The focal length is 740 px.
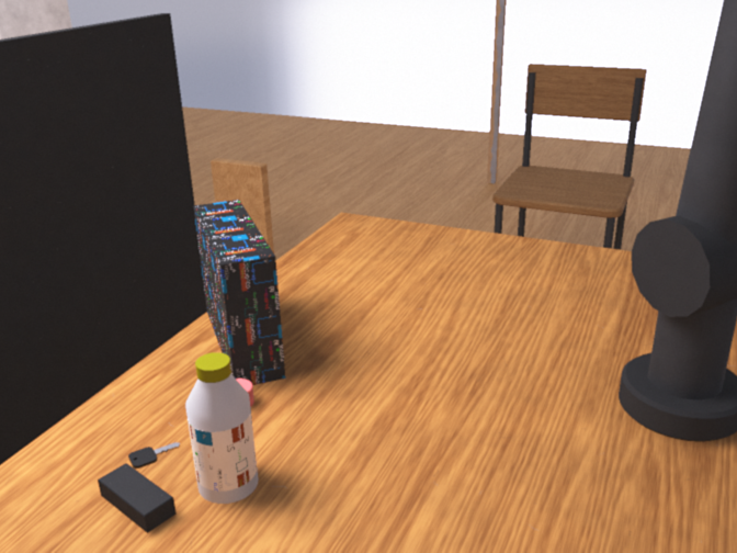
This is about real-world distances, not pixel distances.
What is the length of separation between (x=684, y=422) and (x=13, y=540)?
2.101 ft

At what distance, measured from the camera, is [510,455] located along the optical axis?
2.418ft

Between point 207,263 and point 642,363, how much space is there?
52.2 cm

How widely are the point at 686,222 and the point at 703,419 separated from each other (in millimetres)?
201

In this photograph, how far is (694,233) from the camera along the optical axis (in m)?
0.68

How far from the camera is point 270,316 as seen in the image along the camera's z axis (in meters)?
0.83

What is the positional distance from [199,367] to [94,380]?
793 mm

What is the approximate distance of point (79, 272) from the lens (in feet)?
4.16

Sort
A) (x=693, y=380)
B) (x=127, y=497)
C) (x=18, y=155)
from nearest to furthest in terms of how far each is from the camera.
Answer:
1. (x=127, y=497)
2. (x=693, y=380)
3. (x=18, y=155)

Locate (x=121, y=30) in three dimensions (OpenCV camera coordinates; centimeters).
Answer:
(-42.7, -42.4, 127.1)

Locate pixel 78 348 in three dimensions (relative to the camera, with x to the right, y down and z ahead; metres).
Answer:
(-0.510, 0.126, 1.294)

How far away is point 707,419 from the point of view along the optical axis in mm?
735

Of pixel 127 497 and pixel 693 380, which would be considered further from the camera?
pixel 693 380

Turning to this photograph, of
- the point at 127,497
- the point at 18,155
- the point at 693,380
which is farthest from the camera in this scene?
the point at 18,155

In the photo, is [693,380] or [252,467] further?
[693,380]

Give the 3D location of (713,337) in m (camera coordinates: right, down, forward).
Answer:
(0.337, 0.060, 0.726)

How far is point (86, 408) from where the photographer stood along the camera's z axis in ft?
2.71

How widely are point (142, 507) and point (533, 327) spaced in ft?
1.78

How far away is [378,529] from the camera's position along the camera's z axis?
650mm

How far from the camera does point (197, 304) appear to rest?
160.4cm

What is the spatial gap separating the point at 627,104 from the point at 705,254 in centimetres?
218.0

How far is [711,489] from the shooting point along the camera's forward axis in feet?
2.25
